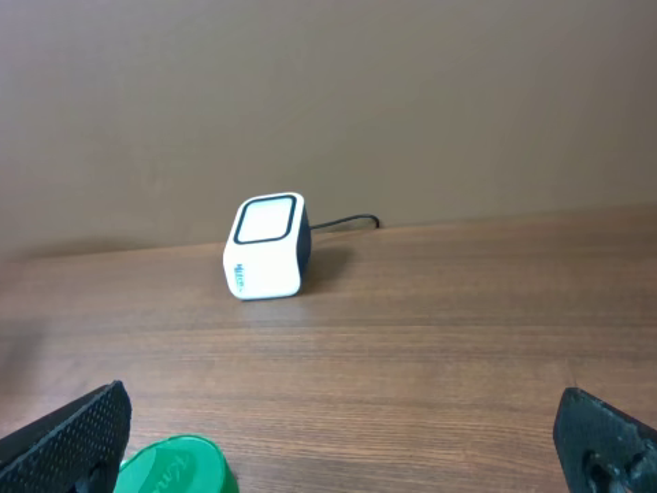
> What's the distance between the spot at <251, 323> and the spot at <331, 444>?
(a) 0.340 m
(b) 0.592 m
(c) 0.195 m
(c)
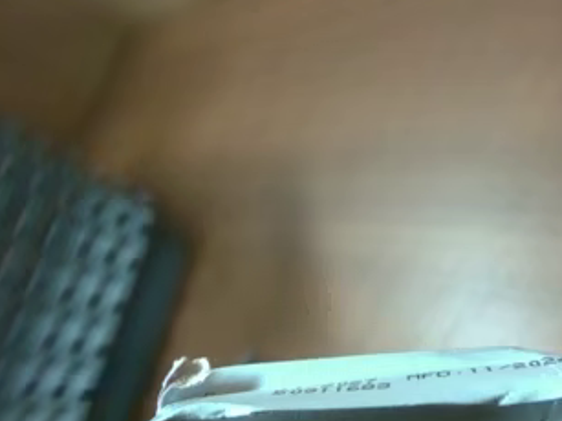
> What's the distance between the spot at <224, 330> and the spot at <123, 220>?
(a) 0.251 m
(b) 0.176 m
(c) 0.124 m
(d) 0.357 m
(c)
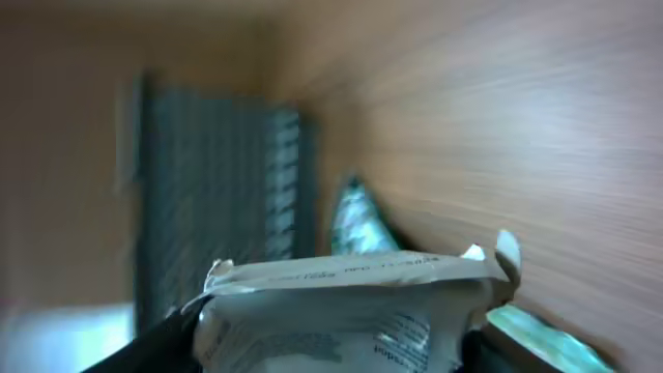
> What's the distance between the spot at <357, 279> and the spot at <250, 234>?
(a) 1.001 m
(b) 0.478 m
(b)
